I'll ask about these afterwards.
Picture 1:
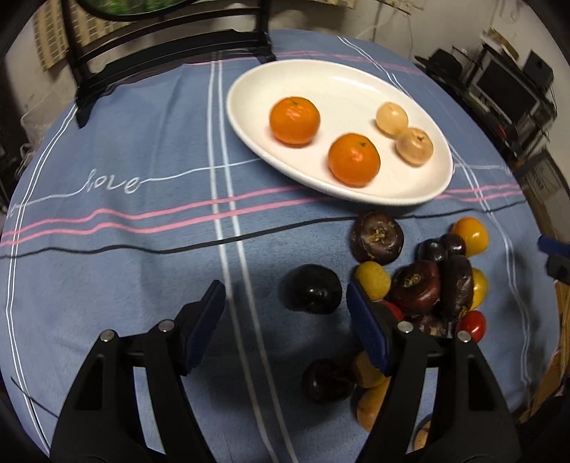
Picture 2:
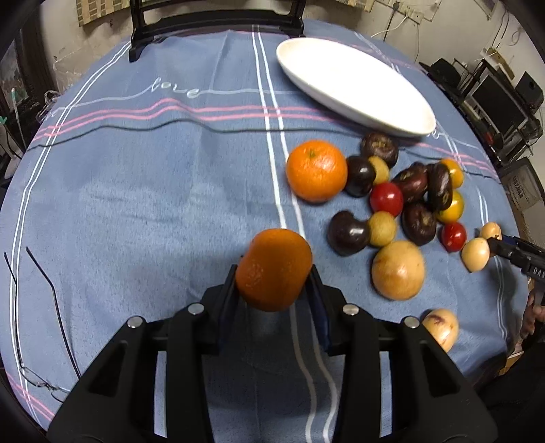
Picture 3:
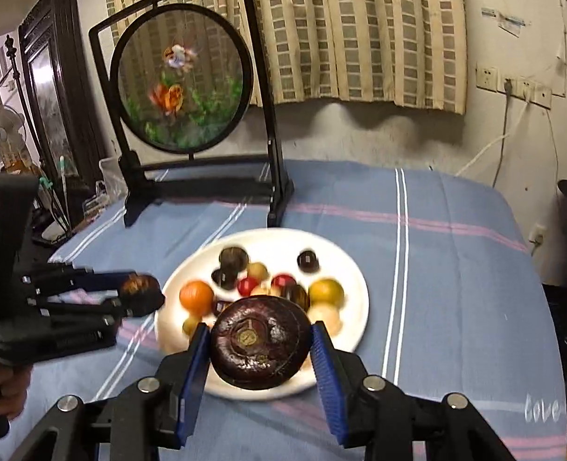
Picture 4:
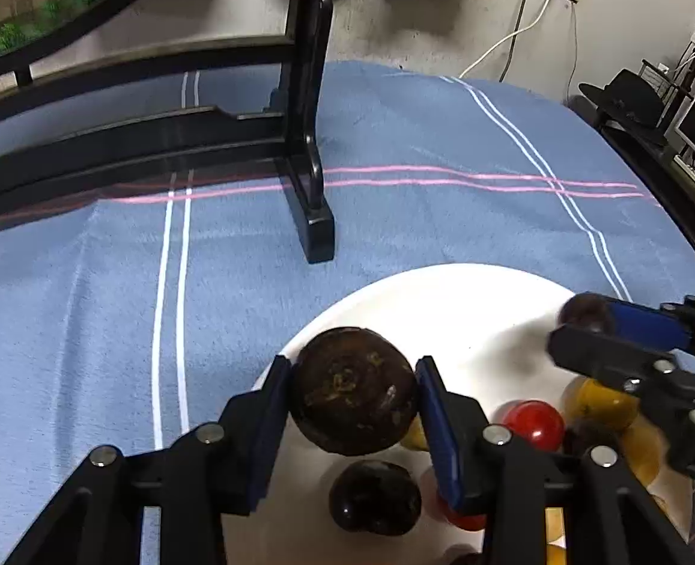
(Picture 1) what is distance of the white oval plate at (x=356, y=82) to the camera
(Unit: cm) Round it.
26cm.
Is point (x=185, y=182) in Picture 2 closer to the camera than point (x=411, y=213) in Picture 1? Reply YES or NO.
YES.
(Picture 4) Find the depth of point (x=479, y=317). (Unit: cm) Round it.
19cm.
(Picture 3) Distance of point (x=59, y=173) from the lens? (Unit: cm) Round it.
144cm.
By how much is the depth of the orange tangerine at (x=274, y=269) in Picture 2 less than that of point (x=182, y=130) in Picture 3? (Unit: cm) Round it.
41cm.
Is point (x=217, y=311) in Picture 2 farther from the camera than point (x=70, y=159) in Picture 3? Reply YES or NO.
NO.
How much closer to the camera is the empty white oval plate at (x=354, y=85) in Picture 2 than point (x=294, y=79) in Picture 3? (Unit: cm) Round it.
62cm.
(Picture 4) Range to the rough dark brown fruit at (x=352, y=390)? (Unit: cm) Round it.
11cm.
